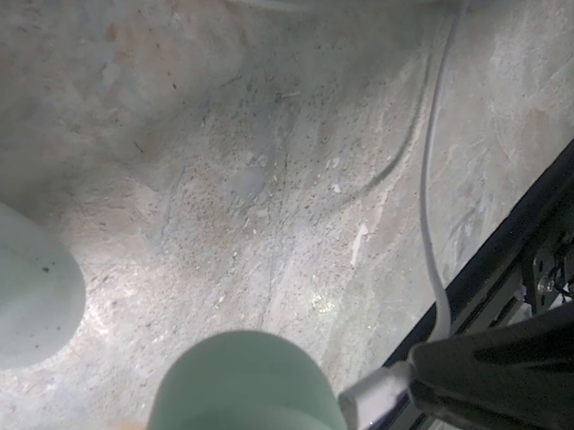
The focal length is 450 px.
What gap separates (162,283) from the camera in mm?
180

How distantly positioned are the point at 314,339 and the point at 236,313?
0.185 ft

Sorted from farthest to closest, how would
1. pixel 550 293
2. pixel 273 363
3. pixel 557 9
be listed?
pixel 550 293
pixel 557 9
pixel 273 363

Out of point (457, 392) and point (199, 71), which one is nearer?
point (457, 392)

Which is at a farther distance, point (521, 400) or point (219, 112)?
point (219, 112)

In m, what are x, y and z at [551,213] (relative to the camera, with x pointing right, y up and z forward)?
(0.209, 0.000, 0.389)

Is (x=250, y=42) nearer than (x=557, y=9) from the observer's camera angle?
Yes

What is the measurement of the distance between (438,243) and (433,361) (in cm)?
19.2

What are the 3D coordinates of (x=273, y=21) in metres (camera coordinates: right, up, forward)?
(-0.007, 0.076, 0.194)

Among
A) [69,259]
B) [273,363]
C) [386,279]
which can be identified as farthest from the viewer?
[386,279]

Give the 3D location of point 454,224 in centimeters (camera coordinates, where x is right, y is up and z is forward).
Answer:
(10.8, -0.7, 31.3)

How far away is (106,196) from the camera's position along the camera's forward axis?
0.16m

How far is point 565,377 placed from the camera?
0.367 feet

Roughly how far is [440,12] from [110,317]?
228 mm

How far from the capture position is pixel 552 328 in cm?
13.1

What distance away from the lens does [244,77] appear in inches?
7.47

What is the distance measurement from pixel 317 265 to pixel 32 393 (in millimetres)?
140

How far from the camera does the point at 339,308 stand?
253 millimetres

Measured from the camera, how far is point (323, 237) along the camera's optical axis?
23.6 centimetres

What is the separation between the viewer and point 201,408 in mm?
74

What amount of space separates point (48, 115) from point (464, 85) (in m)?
0.24

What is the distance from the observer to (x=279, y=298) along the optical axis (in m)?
0.22

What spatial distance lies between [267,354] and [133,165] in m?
0.10
